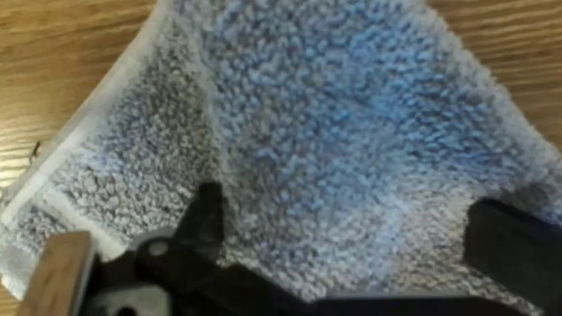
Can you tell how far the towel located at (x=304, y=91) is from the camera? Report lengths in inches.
around 5.2 inches
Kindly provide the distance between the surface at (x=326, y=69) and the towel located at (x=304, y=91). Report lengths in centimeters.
around 0.9 centimeters
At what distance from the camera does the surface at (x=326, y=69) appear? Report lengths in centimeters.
around 13.0 centimeters
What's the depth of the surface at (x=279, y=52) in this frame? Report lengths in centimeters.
around 12.9 centimeters
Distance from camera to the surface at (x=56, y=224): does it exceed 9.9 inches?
no
